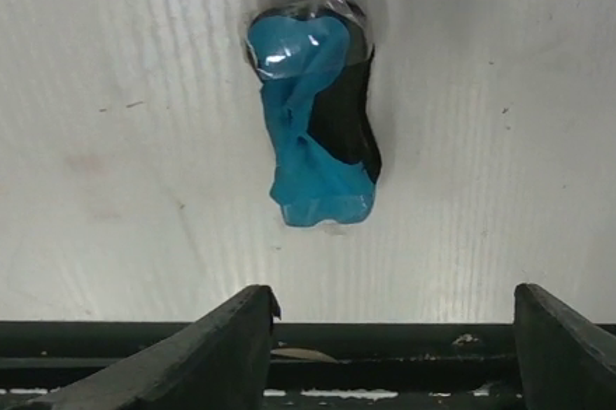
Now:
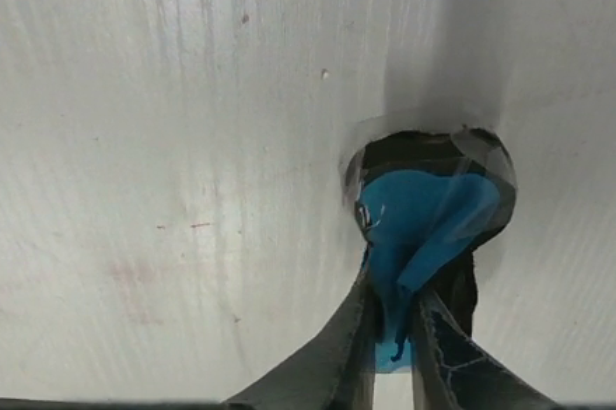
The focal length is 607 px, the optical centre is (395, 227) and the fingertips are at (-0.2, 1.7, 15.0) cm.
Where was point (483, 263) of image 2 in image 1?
[382, 119]
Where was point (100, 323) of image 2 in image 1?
[67, 223]
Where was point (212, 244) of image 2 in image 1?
[147, 123]
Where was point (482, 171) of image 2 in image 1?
[331, 13]
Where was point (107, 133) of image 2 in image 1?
[46, 18]
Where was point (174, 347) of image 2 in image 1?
[134, 243]
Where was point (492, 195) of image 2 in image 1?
[342, 32]
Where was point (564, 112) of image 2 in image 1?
out of view
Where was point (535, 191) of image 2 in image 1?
[404, 36]
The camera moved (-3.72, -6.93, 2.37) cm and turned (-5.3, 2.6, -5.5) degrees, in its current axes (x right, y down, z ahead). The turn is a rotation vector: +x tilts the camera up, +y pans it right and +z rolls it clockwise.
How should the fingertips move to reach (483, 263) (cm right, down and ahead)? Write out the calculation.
In image 1: (382, 119)
Lens distortion: small
Without the rotation = (382, 119) rotated by (5.3, -2.6, 5.5) degrees = (367, 58)
Parallax in y = 58 - 263 = -205 px
Pixels from centre = 58 - 227 = -169 px
Depth = (focal length · move down - pixels from centre · move ahead) / parallax = (607 · (-6.93) - (-169) · 2.37) / (-205) = (-4206.51 - (-400.53)) / (-205) = -3805.98 / (-205) = 18.6 cm
Right of the camera = (x - centre x) · depth / focal length = (483 - 395) · 18.6 / 607 = 2.7 cm
Down from the camera = (y - centre y) · depth / focal length = (263 - 227) · 18.6 / 607 = 1.1 cm
Offset = (right, down, depth) - fingertips = (2.7, 1.1, 18.6) - (-0.2, 1.7, 15.0) = (2.9, -0.6, 3.6) cm
If I closed now, would that point be between the fingertips? no
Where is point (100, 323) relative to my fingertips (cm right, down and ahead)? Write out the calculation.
In image 1: (67, 223)
Lens distortion: small
Without the rotation = (67, 223) rotated by (5.3, -2.6, 5.5) degrees = (33, 132)
Parallax in y = 132 - 323 = -191 px
Pixels from centre = 132 - 227 = -95 px
Depth = (focal length · move down - pixels from centre · move ahead) / parallax = (607 · (-6.93) - (-95) · 2.37) / (-191) = (-4206.51 - (-225.15)) / (-191) = -3981.36 / (-191) = 20.8 cm
Right of the camera = (x - centre x) · depth / focal length = (100 - 395) · 20.8 / 607 = -10.1 cm
Down from the camera = (y - centre y) · depth / focal length = (323 - 227) · 20.8 / 607 = 3.3 cm
Offset = (right, down, depth) - fingertips = (-10.1, 3.3, 20.8) - (-0.2, 1.7, 15.0) = (-9.9, 1.6, 5.8) cm
If I closed now, would that point be between the fingertips? no
